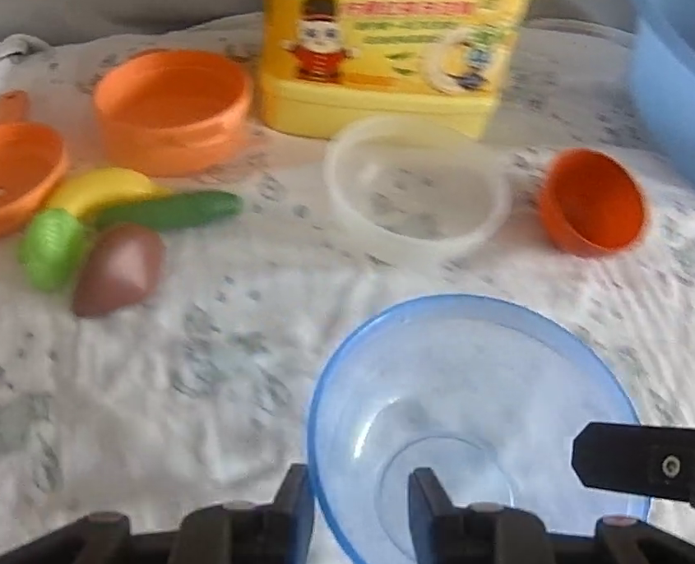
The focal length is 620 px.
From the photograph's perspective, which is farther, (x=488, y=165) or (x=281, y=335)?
(x=488, y=165)

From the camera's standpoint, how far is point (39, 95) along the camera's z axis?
14.65 inches

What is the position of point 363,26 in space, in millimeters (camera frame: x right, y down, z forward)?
(8, -141, 316)

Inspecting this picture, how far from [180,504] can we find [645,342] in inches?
9.69

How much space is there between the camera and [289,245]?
0.312 metres

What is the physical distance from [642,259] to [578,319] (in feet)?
0.261

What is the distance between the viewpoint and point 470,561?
0.096 meters

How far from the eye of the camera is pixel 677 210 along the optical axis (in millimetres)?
373

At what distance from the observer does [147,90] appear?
367mm

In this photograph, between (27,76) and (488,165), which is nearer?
(488,165)

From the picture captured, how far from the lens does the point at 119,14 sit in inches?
17.56

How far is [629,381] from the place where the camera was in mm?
283

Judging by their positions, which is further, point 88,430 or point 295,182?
point 295,182

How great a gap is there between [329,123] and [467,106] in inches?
3.38

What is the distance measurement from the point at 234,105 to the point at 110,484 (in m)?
0.209

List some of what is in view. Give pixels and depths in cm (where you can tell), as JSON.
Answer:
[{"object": "light orange bowl", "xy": [173, 110], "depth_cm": 36.7}, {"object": "clear white bowl", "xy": [419, 192]}, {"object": "small dark orange bowl", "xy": [596, 202], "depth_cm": 33.5}, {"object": "clear blue bowl", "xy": [469, 431]}]

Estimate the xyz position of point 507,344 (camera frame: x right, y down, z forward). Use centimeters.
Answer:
(4.8, 1.8, 17.8)

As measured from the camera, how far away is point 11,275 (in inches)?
11.01
